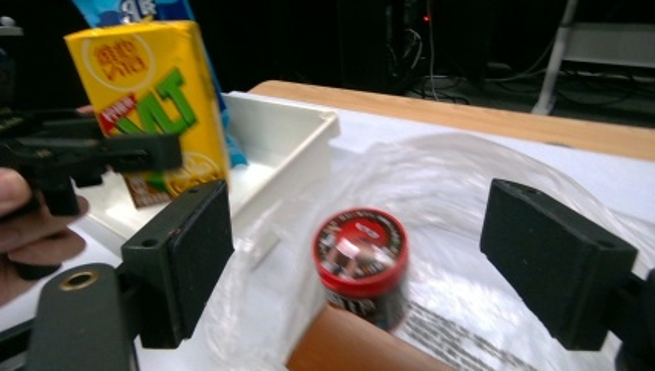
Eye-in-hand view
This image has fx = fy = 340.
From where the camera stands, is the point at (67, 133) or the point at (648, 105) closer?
the point at (67, 133)
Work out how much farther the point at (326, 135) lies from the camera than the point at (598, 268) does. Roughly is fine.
about 28 centimetres
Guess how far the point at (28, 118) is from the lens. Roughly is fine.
about 22 centimetres
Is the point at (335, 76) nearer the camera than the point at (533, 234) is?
no
